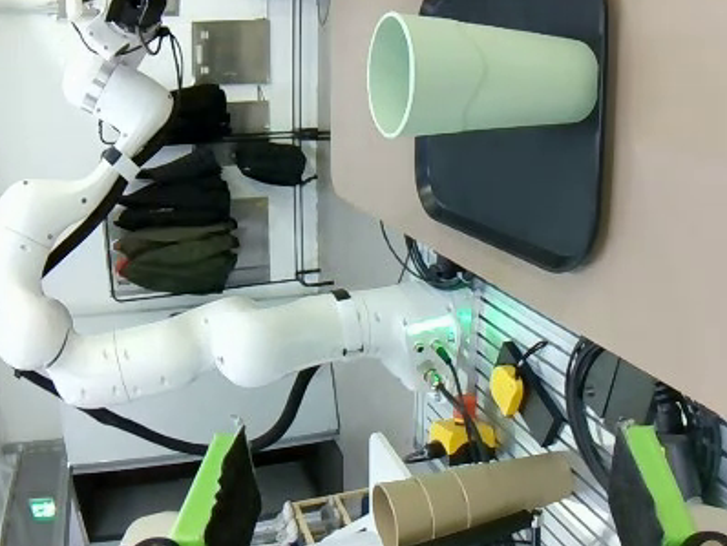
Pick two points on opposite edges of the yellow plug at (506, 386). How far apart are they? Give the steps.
Actual size ≈ 6.5 cm
Endpoints: (497, 367), (518, 409)
Size in pixels = sqrt((518 - 497)^2 + (409 - 367)^2) = 47 px
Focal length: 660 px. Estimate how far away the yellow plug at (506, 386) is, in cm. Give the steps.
Distance = focal length * actual size / size in pixels = 660 * 6.5 / 47 = 91.3 cm
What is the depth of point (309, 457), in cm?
540.3
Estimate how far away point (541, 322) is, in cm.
84.3
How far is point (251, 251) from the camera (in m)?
4.337
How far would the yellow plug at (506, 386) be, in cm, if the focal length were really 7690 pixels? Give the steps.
Distance = focal length * actual size / size in pixels = 7690 * 6.5 / 47 = 1063.5 cm
